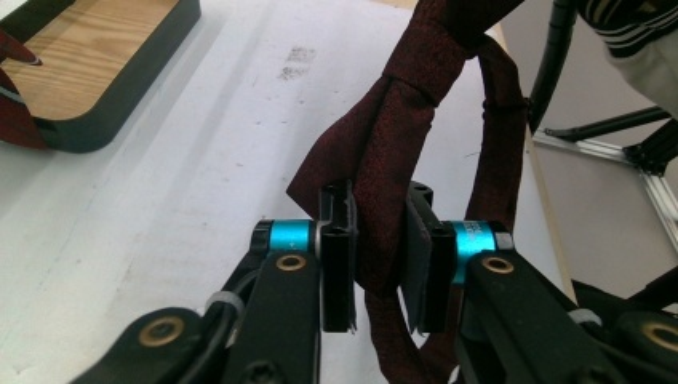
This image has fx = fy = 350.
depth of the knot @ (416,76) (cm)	8
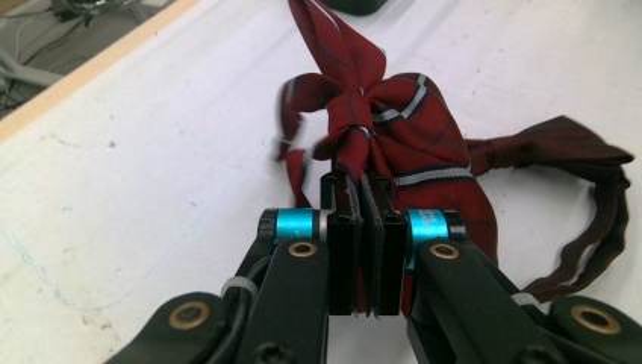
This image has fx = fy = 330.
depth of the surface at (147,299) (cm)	19
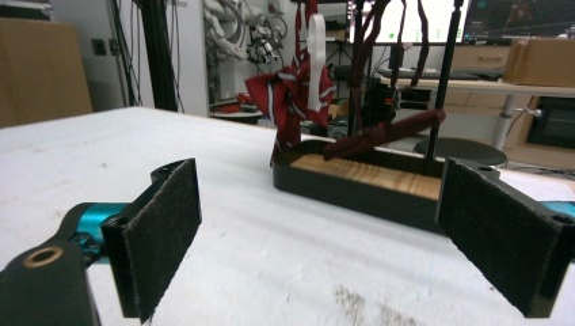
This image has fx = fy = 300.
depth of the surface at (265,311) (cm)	17
